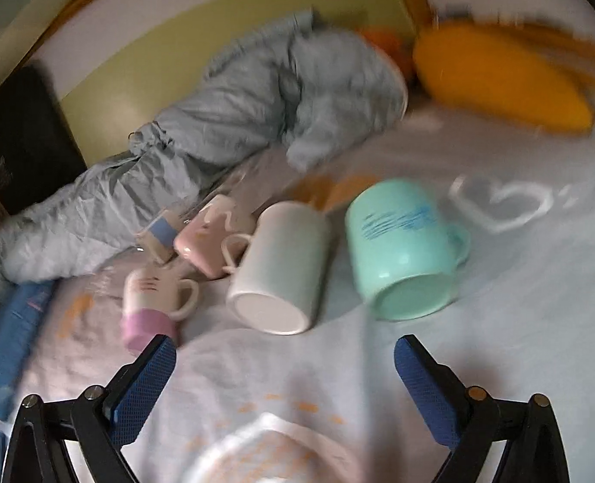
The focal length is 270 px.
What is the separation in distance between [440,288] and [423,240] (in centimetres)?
4.0

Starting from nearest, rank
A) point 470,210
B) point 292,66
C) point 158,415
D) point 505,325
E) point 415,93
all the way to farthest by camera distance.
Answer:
point 505,325 → point 158,415 → point 470,210 → point 292,66 → point 415,93

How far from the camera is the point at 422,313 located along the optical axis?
0.199 metres

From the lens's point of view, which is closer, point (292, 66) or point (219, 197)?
point (219, 197)

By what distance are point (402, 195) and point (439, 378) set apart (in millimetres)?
156

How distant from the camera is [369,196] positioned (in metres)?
0.214

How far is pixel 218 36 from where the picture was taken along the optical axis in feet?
2.223

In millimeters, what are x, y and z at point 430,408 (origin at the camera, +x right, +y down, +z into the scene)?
(47, 56, 70)

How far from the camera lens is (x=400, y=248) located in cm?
17.3

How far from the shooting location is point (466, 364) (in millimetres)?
153

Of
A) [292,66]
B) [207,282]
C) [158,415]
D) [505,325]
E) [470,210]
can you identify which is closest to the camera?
[505,325]

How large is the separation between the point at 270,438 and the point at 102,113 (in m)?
1.069

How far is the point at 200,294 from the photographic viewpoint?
32.3 cm

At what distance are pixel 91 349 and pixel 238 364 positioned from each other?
0.299 meters

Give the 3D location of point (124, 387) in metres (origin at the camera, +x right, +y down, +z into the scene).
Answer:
(-0.056, 0.047, 0.063)

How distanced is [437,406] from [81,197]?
2.424 ft

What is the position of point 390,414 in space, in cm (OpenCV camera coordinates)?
(6.8, 12.1, 15.1)

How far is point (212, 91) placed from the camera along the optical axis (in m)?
0.557

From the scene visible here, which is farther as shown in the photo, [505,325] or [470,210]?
[470,210]

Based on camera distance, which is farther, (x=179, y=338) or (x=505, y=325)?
(x=179, y=338)

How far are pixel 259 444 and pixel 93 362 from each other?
0.312 meters

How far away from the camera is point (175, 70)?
704 millimetres

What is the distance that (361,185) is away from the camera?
0.381 meters
